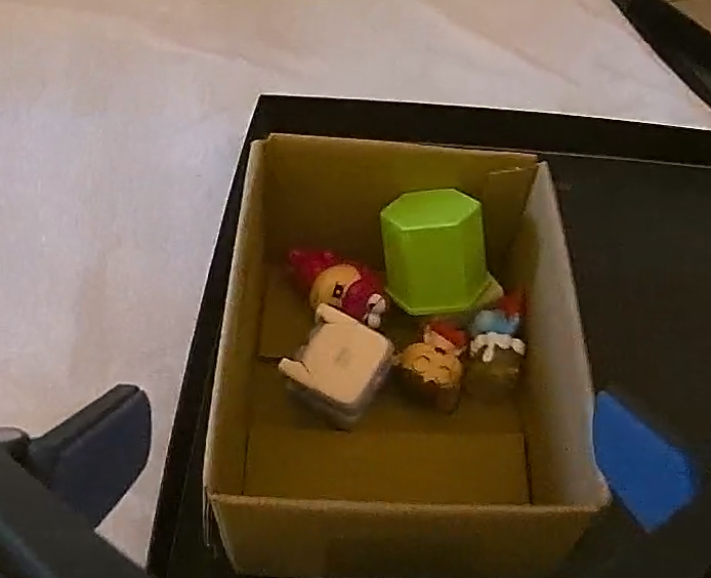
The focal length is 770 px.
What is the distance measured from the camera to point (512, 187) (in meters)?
0.39

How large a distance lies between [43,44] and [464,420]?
1.516 ft

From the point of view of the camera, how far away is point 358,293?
0.39 meters

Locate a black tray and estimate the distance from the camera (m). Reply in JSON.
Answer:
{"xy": [703, 266], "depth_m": 0.462}

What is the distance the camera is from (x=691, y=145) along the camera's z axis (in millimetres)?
506

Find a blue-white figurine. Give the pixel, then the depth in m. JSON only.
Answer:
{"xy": [500, 337], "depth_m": 0.379}

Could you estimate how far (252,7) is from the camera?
2.040 ft

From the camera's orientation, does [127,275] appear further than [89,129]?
No

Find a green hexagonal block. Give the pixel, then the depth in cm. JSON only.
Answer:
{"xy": [436, 251], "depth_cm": 37.0}

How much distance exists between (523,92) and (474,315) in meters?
0.25

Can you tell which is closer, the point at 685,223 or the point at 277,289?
the point at 277,289

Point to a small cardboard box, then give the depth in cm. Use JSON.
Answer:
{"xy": [549, 246], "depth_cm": 35.6}

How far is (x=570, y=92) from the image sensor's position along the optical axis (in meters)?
0.56

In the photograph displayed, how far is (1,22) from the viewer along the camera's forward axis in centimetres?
59.8

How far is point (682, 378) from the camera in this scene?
412 millimetres

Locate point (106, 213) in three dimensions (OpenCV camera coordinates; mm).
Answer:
(-160, -46, 470)

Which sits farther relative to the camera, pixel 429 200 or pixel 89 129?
pixel 89 129

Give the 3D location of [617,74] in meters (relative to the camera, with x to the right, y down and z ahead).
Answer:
(0.214, -0.172, 0.578)

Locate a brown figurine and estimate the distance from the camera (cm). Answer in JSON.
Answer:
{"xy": [431, 368], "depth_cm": 37.4}

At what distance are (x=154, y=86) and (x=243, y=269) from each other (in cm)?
28.2

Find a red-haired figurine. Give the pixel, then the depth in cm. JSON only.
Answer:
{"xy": [344, 287], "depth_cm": 39.1}

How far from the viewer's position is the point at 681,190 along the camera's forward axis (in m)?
0.51
